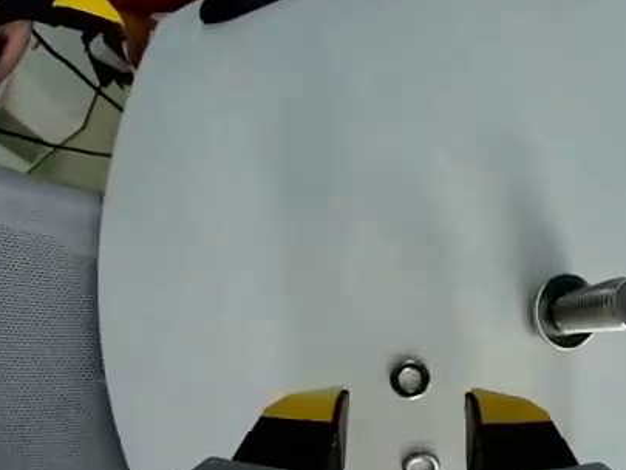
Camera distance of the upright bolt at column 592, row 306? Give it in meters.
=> About 0.084 meters
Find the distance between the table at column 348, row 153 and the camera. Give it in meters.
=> About 0.189 meters
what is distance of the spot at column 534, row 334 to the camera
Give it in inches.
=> About 5.1 inches
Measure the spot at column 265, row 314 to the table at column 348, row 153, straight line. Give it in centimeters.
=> About 10.3 centimeters
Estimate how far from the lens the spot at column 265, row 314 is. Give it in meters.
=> About 0.174 meters
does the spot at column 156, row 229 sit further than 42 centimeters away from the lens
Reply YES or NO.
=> NO
